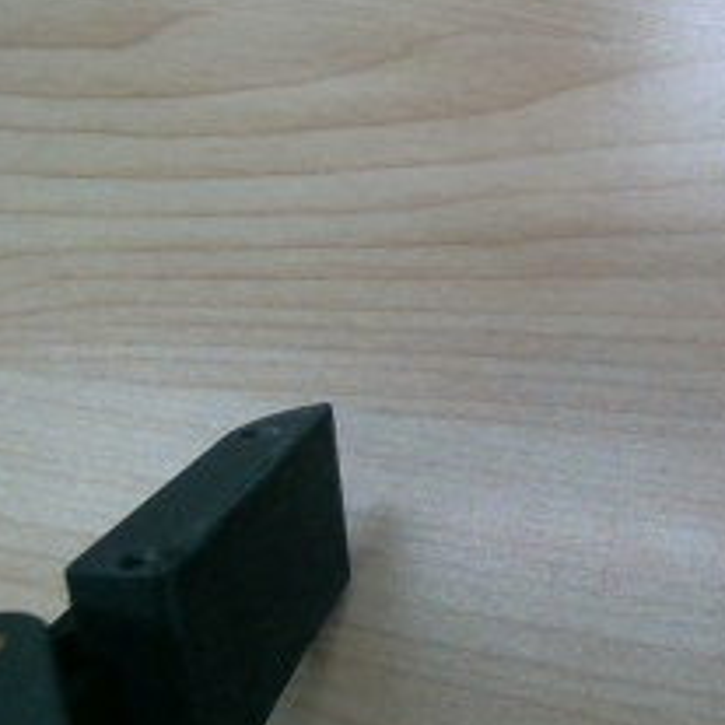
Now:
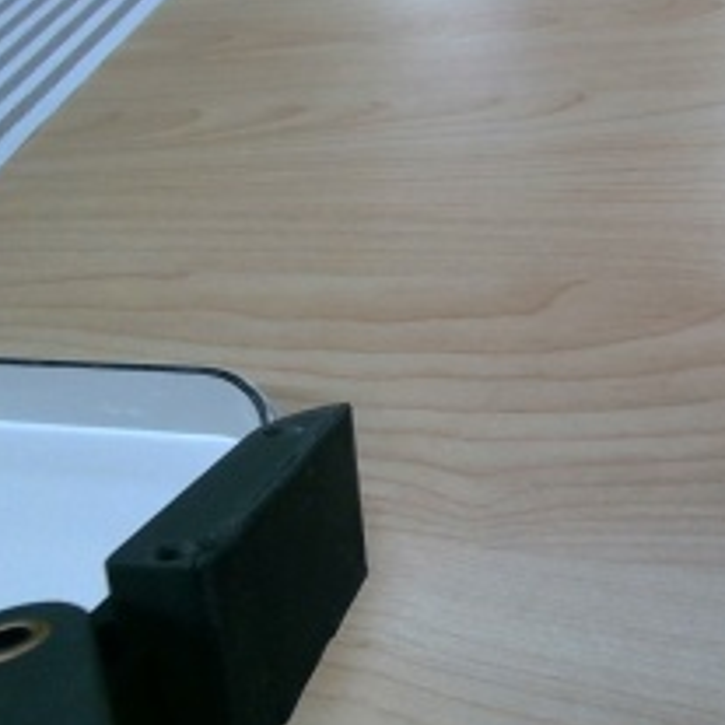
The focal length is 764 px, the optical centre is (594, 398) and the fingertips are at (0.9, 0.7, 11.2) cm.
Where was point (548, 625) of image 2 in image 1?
[18, 472]
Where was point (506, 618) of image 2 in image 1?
out of view
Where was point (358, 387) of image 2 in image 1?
out of view
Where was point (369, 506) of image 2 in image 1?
out of view
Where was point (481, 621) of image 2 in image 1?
out of view
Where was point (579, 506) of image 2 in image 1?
[114, 305]
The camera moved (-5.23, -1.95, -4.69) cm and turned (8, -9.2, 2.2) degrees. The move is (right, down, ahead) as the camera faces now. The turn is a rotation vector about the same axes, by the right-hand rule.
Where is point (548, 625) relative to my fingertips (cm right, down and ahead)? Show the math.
In image 1: (18, 472)
Lens distortion: small
Without the rotation = (18, 472) rotated by (-8, 9.2, -2.2) degrees = (185, 588)
Disparity in x = 185 - 548 = -363 px
Pixels from centre = 185 - 594 = -409 px
Depth = (focal length · move right - pixels from centre · move ahead) / disparity = (764 · (-5.23) - (-409) · (-4.69)) / (-363) = (-3995.72 - 1918.21) / (-363) = -5913.93 / (-363) = 16.3 cm
Right of the camera = (x - centre x) · depth / focal length = (548 - 594) · 16.3 / 764 = -1.0 cm
Down from the camera = (y - centre y) · depth / focal length = (625 - 398) · 16.3 / 764 = 4.8 cm
From the fingertips = (right, down, depth) - fingertips = (-1.0, 4.8, 16.3) - (0.9, 0.7, 11.2) = (-1.9, 4.1, 5.1) cm
Is that point where the fingertips would close? no
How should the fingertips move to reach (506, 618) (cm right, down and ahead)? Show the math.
In image 1: out of view, so can't triangulate
Depth ≈ 16.4 cm
Right of the camera = (x - centre x) · depth / focal length = (506 - 594) · 16.4 / 764 = -1.9 cm
Down from the camera = (y - centre y) · depth / focal length = (618 - 398) · 16.4 / 764 = 4.7 cm
From the fingertips = (right, down, depth) - fingertips = (-1.9, 4.7, 16.4) - (0.9, 0.7, 11.2) = (-2.8, 4.0, 5.2) cm
Is that point where the fingertips would close? no
